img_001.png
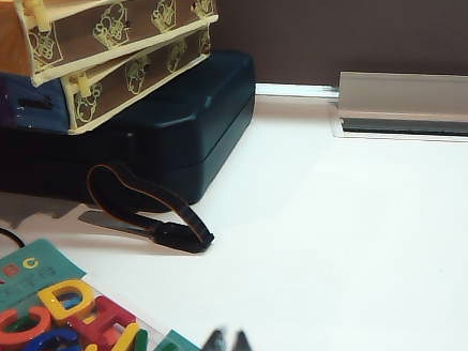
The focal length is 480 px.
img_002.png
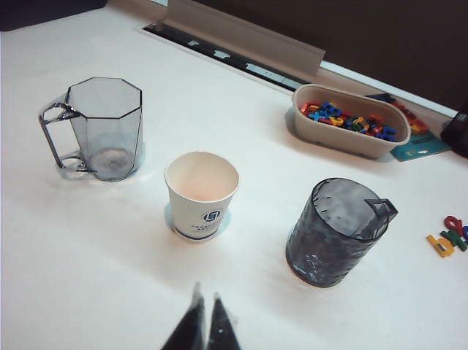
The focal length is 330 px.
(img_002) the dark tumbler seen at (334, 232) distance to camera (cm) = 29.8
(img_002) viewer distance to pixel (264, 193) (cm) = 44.2
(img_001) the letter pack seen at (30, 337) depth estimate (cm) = 27.1
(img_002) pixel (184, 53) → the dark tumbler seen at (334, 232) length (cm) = 50.7
